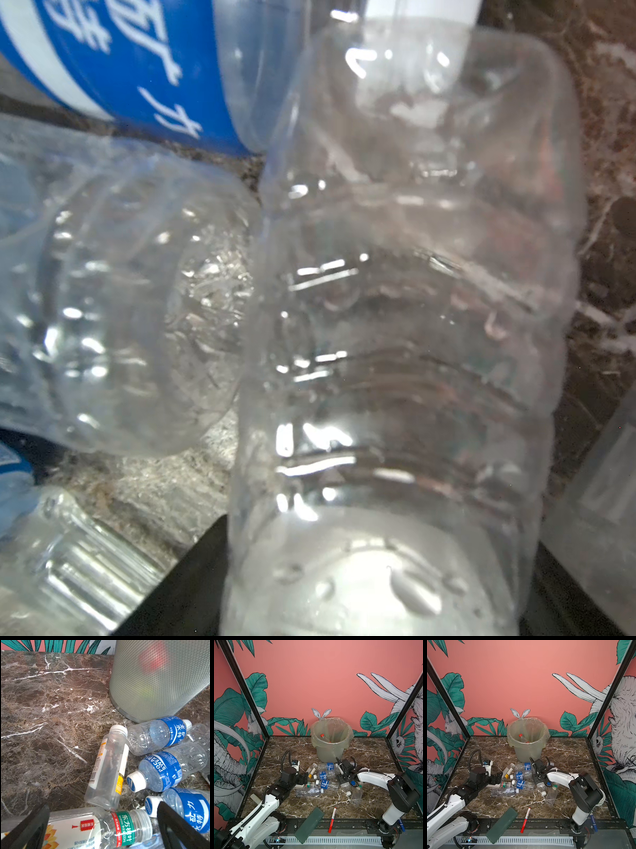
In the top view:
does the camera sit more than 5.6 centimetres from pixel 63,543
Yes

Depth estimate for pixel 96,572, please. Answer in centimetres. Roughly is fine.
13 centimetres

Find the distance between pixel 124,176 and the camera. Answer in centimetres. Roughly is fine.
7 centimetres

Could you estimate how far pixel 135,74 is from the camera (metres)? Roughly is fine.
0.07 metres

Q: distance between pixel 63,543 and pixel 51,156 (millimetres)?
122 millimetres

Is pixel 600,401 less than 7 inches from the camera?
Yes

